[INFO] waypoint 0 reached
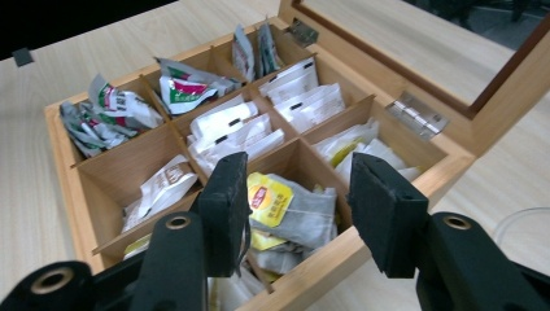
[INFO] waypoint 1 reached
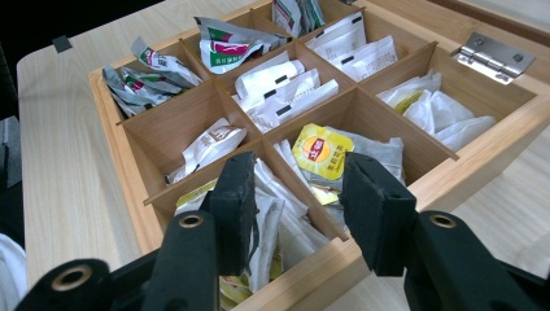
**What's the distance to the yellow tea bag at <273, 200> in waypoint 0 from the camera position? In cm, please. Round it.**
18 cm

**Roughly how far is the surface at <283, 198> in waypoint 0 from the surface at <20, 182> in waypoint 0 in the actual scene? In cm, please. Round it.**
28 cm

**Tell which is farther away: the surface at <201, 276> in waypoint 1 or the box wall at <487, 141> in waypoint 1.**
The box wall at <487, 141> in waypoint 1

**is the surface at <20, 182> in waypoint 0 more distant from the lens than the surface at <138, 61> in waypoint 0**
Nope

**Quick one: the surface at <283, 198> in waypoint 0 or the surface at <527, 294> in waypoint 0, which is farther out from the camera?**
The surface at <283, 198> in waypoint 0

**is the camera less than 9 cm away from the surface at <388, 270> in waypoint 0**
Yep

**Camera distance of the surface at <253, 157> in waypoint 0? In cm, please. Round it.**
19 cm

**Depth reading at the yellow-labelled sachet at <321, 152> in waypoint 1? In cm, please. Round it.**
16 cm

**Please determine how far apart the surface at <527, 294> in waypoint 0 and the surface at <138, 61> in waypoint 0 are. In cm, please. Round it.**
44 cm

